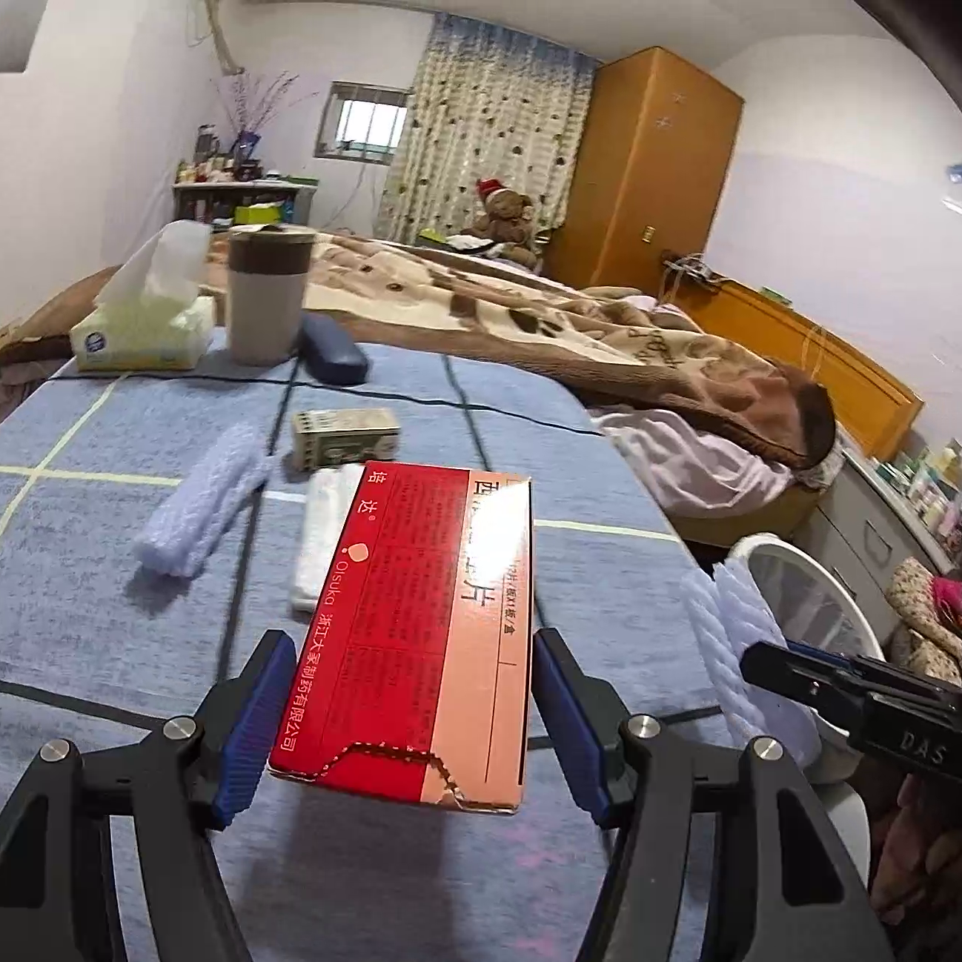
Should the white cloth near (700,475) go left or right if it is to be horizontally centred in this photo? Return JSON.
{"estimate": "left"}
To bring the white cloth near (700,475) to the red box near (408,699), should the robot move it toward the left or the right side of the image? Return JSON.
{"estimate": "left"}
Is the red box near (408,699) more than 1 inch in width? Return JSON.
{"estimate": true}
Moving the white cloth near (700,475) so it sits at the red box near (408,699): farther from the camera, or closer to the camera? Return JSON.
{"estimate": "closer"}
